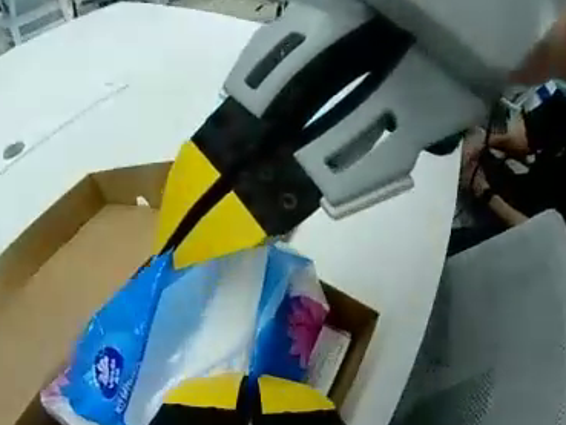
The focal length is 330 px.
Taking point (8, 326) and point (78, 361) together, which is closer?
point (78, 361)

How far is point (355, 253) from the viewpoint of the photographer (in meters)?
0.345

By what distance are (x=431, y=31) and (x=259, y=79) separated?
63 mm

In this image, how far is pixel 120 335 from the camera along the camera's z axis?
109mm

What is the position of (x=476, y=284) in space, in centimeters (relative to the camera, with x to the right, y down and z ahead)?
(22.2, 7.8, 31.4)

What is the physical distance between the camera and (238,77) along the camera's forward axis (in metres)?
0.111

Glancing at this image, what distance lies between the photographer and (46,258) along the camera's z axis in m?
0.260

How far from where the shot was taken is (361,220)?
377mm

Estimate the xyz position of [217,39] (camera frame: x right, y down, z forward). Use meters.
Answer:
(-0.146, -0.412, 0.675)

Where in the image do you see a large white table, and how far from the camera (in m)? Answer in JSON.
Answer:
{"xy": [39, 103], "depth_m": 0.446}

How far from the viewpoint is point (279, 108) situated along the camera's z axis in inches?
4.27

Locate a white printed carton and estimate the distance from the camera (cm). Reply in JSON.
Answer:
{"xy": [330, 355], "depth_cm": 20.7}

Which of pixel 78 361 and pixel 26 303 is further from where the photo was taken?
pixel 26 303

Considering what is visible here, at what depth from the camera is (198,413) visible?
0.240ft

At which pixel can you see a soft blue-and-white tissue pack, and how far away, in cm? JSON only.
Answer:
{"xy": [190, 339], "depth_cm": 12.0}

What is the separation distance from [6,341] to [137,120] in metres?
0.357

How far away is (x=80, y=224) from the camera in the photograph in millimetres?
293

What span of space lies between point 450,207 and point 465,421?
29.6 cm

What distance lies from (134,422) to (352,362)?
146 mm

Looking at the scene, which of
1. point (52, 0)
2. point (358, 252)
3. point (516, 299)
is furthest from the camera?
point (52, 0)

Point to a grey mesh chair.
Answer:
(514,392)
